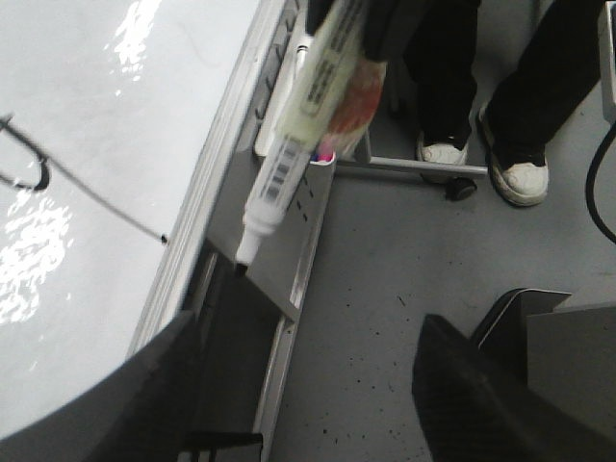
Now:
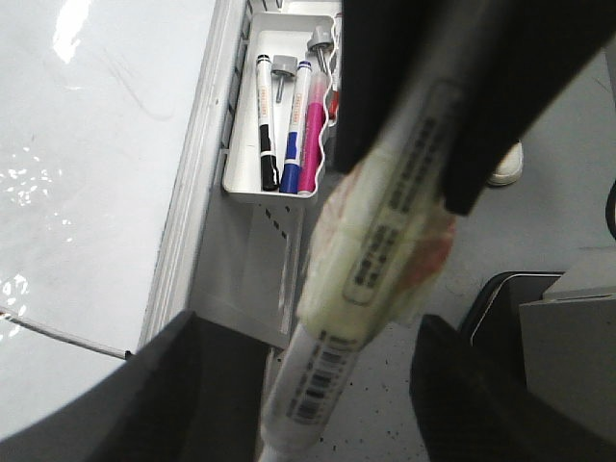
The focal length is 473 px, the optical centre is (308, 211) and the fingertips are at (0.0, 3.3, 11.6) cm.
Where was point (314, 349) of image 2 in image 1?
[280, 147]
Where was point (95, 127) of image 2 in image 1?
[161, 63]
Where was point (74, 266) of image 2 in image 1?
[132, 160]
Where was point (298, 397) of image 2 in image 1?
[267, 183]
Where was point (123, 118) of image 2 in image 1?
[183, 60]
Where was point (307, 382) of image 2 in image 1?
[273, 172]
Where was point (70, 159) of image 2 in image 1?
[140, 82]
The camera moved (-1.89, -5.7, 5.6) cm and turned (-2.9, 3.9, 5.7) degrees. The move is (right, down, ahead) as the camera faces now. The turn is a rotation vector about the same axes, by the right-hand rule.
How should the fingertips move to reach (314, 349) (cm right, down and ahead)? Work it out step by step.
Same point in image 1: (280, 147)
Lens distortion: small
Without the rotation = (280, 147) rotated by (2.9, -3.9, -5.7) degrees = (240, 127)
Disparity in y = 127 - 349 = -222 px
Pixels from centre = 127 - 211 = -84 px
Depth = (focal length × move down - pixels from centre × move ahead) / disparity = (473 × (-5.7) - (-84) × 5.6) / (-222) = (-2696.1 - (-470.4)) / (-222) = -2225.7 / (-222) = 10.0 cm
Right of the camera = (x - centre x) × depth / focal length = (314 - 308) × 10.0 / 473 = 0.1 cm
Down from the camera = (y - centre y) × depth / focal length = (349 - 211) × 10.0 / 473 = 2.9 cm
Offset = (right, down, depth) - fingertips = (0.1, 2.9, 10.0) - (0.0, 3.3, 11.6) = (0.1, -0.4, -1.6) cm
Between the fingers? yes
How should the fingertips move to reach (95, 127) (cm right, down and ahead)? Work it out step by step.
Same point in image 1: (161, 63)
Lens distortion: small
Without the rotation = (161, 63) rotated by (2.9, -3.9, -5.7) degrees = (106, 50)
Disparity in y = 50 - 127 = -77 px
Pixels from centre = 50 - 211 = -161 px
Depth = (focal length × move down - pixels from centre × move ahead) / disparity = (473 × (-5.7) - (-161) × 5.6) / (-77) = (-2696.1 - (-901.6)) / (-77) = -1794.5 / (-77) = 23.3 cm
Right of the camera = (x - centre x) × depth / focal length = (95 - 308) × 23.3 / 473 = -10.5 cm
Down from the camera = (y - centre y) × depth / focal length = (127 - 211) × 23.3 / 473 = -4.1 cm
Offset = (right, down, depth) - fingertips = (-10.5, -4.1, 23.3) - (0.0, 3.3, 11.6) = (-10.5, -7.4, 11.7) cm
Between the fingers? no
